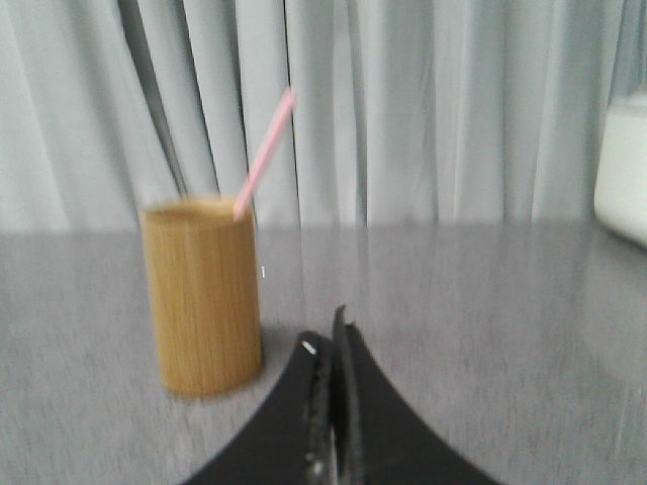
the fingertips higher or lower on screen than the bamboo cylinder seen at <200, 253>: lower
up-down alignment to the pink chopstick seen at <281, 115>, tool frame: 1.0 inches up
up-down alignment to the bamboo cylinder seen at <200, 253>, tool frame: 2.5 inches down
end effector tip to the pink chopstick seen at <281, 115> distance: 9.9 inches
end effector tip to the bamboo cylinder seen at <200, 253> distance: 9.6 inches
